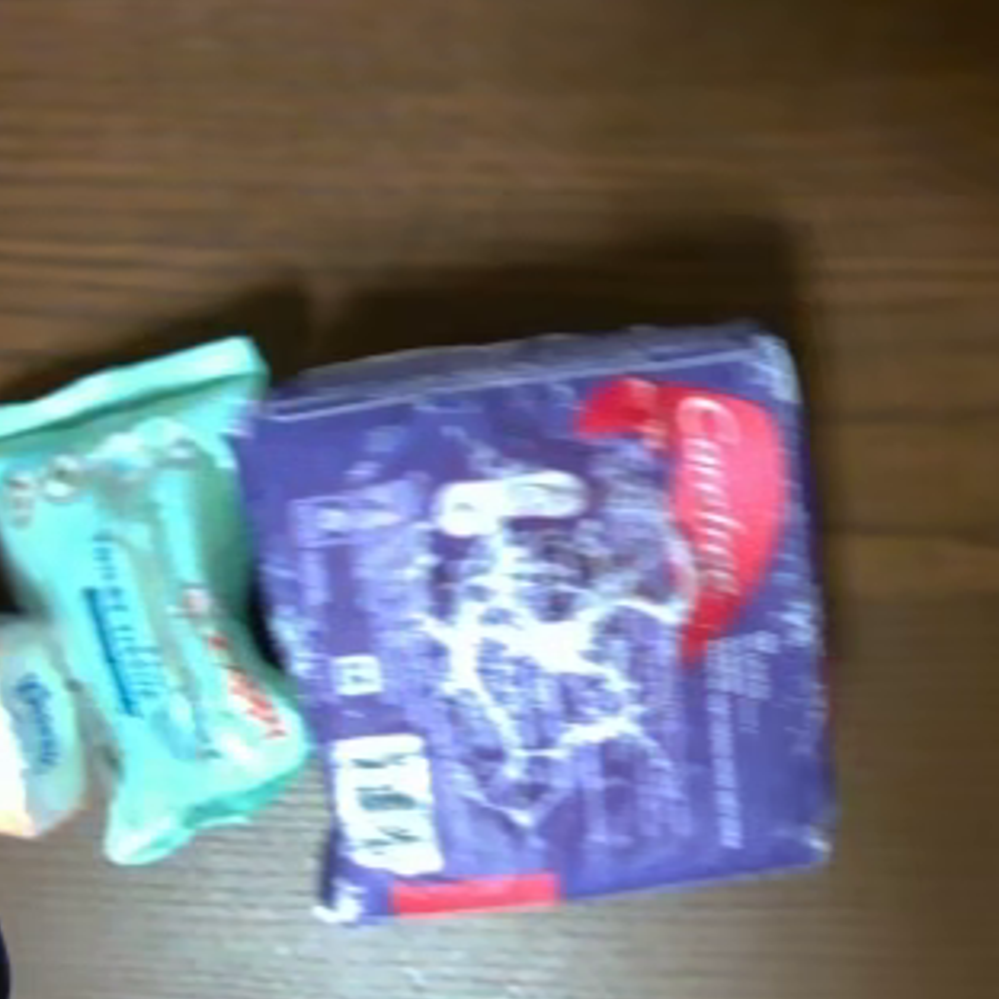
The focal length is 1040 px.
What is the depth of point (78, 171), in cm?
27.0
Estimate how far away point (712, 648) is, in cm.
22.3
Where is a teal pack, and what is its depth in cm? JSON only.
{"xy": [100, 459], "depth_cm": 24.1}
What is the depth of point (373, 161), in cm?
26.6
